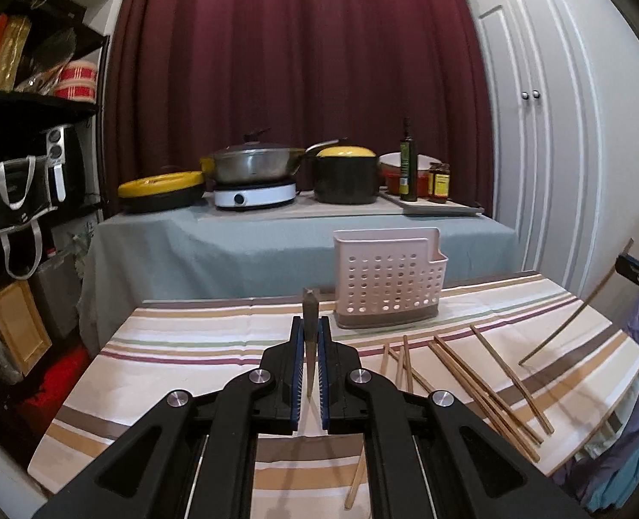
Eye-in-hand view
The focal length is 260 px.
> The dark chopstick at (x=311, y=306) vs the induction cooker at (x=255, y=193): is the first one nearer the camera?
yes
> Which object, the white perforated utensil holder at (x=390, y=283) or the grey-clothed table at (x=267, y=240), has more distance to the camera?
the grey-clothed table
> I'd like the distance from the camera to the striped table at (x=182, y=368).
30.9 centimetres
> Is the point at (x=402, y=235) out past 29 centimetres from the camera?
yes
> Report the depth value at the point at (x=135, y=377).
27.6 centimetres
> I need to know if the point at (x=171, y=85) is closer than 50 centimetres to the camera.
no
